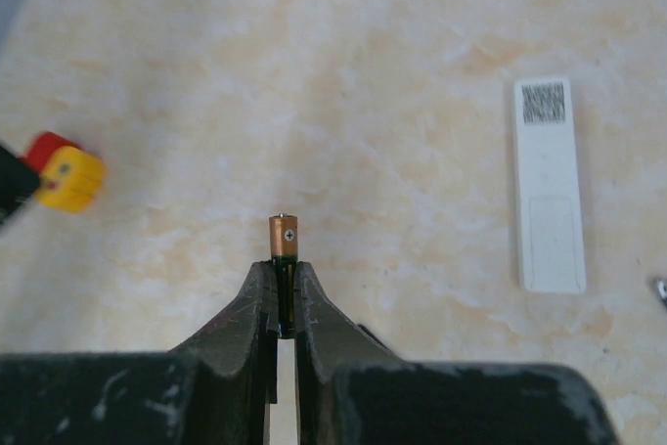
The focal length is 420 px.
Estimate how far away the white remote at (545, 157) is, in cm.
29.1
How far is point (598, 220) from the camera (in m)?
0.282
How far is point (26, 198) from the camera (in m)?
0.189
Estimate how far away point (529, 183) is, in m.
0.281
